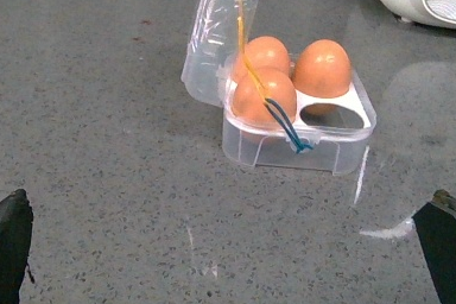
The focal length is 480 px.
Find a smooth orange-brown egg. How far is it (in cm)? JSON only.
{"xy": [323, 65], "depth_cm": 33.1}
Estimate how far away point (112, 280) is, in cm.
23.7
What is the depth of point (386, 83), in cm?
42.7
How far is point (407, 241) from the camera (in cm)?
26.9
